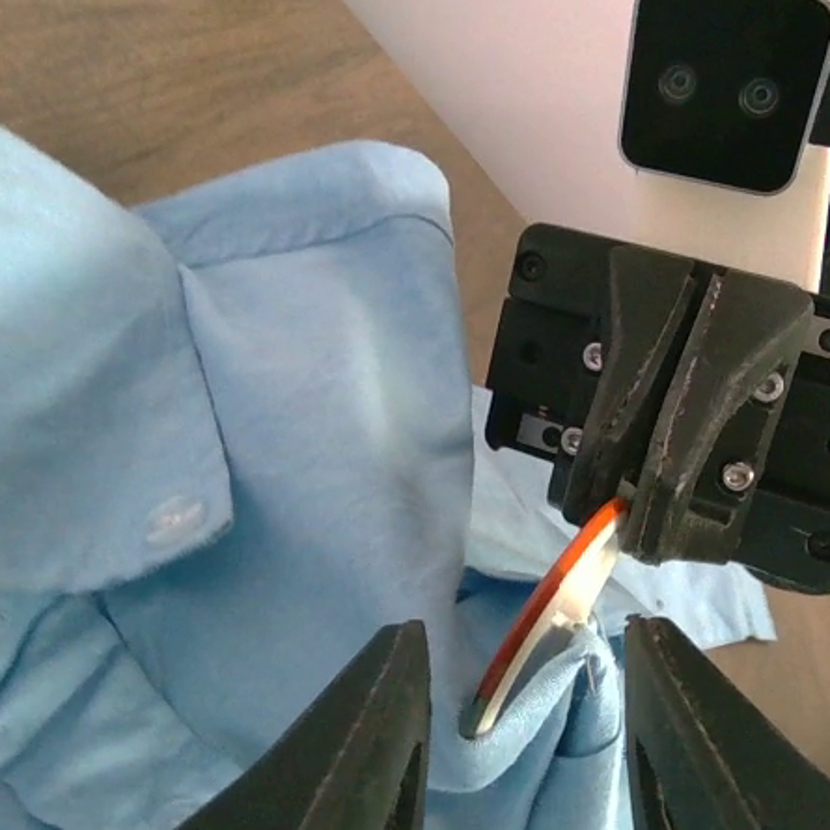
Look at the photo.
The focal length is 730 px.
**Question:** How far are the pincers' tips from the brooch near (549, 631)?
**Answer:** 0.5 inches

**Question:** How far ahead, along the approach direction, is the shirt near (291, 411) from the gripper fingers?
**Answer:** 3.0 inches

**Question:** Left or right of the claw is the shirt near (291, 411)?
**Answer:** left

